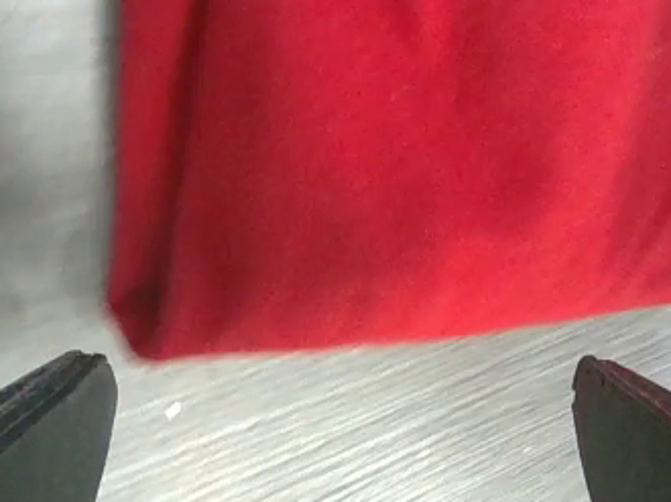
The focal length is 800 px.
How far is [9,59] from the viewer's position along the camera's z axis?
0.480 ft

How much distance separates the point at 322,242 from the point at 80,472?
0.229 feet

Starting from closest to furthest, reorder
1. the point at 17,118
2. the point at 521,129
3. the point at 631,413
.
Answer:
1. the point at 631,413
2. the point at 17,118
3. the point at 521,129

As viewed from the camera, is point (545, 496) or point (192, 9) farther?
point (545, 496)

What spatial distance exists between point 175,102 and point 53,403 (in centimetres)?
6.5

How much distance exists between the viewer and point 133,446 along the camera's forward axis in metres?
0.187

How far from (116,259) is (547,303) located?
0.396 feet

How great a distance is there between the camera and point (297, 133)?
16.3 cm

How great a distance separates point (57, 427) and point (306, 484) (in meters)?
0.116

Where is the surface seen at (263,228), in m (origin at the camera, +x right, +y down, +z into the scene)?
(-0.015, -0.004, 0.164)

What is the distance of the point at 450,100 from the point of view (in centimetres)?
18.1

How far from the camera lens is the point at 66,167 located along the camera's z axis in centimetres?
15.8

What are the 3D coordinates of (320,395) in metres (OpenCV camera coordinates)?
(-0.004, 0.039, 0.216)

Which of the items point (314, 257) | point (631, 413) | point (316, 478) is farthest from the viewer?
point (316, 478)

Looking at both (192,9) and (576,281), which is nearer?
(192,9)

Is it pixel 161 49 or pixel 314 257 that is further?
pixel 314 257

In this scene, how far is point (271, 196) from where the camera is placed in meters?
0.164

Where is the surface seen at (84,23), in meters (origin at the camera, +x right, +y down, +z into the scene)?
(-0.047, -0.042, 0.151)

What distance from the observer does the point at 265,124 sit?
0.523 feet

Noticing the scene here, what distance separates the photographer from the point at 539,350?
10.51 inches

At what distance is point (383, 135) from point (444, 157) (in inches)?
0.74

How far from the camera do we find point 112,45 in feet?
0.511

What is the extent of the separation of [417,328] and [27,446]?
107mm
